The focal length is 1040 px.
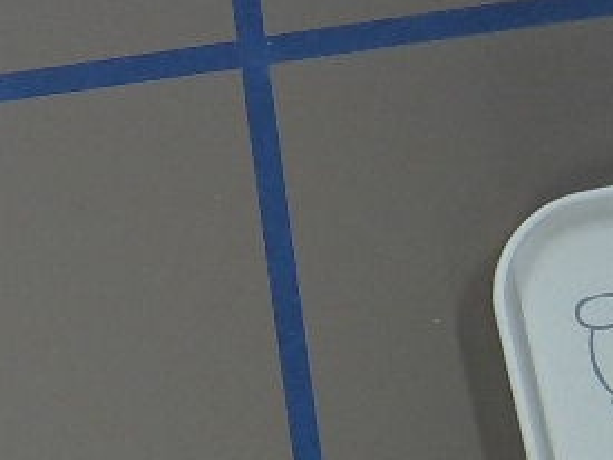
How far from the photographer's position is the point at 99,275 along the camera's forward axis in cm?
36.1

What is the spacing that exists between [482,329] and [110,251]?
0.13 meters

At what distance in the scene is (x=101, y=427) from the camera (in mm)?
358

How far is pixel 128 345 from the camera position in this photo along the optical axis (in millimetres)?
361

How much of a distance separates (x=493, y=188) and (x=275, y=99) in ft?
0.27

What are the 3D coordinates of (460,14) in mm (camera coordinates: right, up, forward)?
(53, 75, 379)

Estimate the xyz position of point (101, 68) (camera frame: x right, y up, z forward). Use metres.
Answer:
(-0.073, 0.058, 0.367)

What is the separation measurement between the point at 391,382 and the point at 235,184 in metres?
0.09

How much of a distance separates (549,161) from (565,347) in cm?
6.4

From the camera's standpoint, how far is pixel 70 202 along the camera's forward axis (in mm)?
362

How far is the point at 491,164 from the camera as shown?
376 mm

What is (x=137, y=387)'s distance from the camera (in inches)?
14.17

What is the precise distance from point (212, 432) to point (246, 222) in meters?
0.07

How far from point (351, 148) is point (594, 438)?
13.0 cm

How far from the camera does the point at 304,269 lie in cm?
36.8

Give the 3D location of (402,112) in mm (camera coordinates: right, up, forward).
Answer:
(33, 41, 375)

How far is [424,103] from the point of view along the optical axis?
376 mm

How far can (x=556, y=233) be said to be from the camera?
37.3 centimetres
